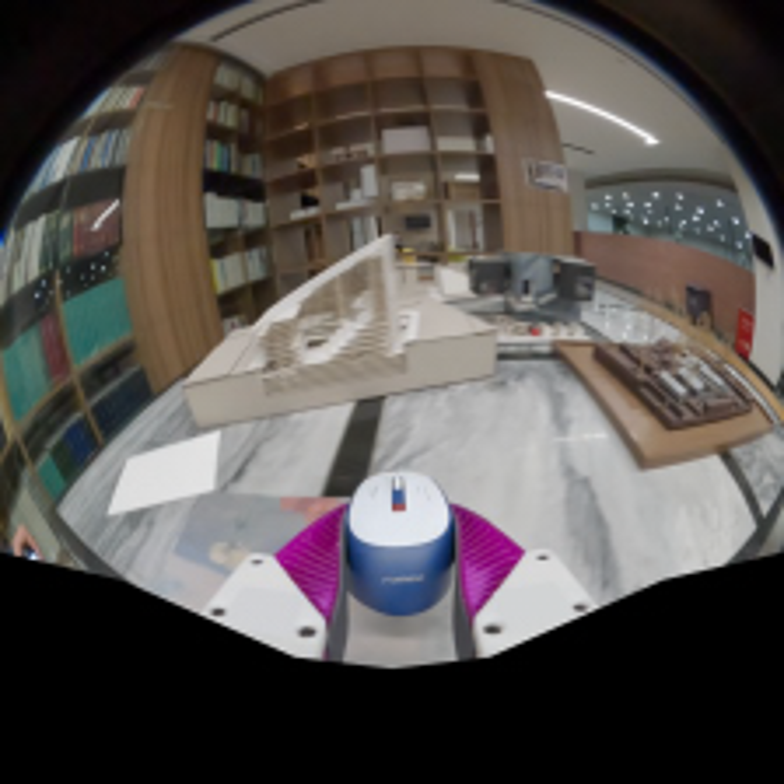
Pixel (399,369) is 43 mm above the table.
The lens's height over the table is 239 mm.
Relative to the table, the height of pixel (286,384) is 50 mm.
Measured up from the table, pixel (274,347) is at 112 mm.
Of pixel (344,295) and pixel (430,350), pixel (430,350) is lower.
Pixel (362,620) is 0 mm above the table.
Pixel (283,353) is 100 mm above the table.
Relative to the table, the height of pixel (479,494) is 0 mm.
